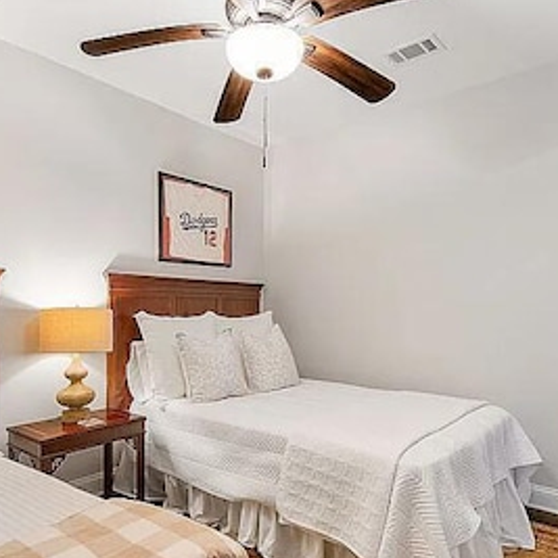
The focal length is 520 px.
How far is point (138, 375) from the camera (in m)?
3.170
